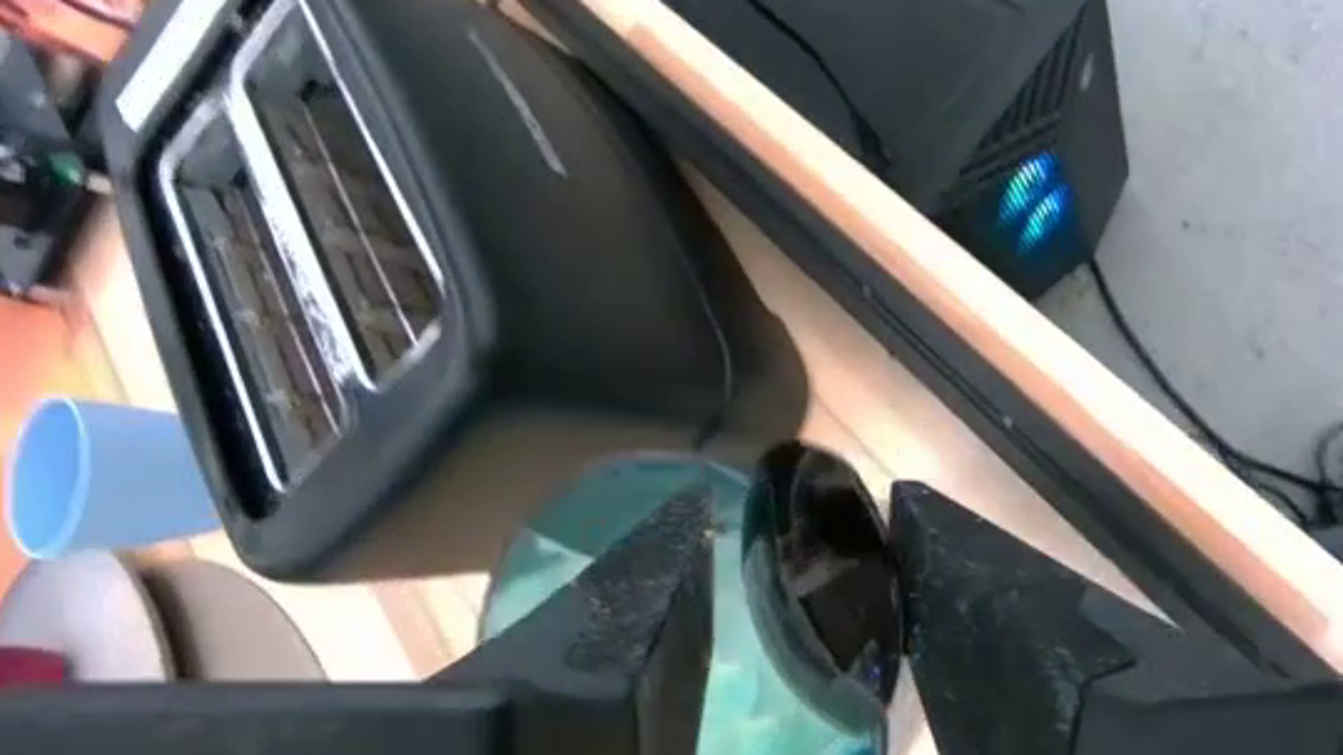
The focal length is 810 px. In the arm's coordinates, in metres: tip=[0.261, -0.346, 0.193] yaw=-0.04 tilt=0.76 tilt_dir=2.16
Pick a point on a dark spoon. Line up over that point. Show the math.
Dark spoon: at (808, 549)
Going straight down, the gripper lands at: (810, 510)
Offset right in the picture ≈ 0.001 m
Offset up in the picture ≈ -0.006 m
Picture right, in the arm's axes = (cos(yaw), sin(yaw)) = (cos(-0.04), sin(-0.04)) = (0.999, -0.040)
Picture up, in the arm's axes = (-sin(yaw), cos(yaw)) = (0.040, 0.999)
Move = offset right × picture right + offset up × picture up = 0.001 × (0.999, -0.040) + (-0.006) × (0.040, 0.999) = (0.001, -0.006) m
New position = tip + move = (0.261, -0.346) + (0.001, -0.006) = (0.262, -0.352) m
Length of the move = √(0.001² + (-0.006)²) = 0.006 m
Already lined up (within 0.02 m)? 0.006 < 0.02, so yes
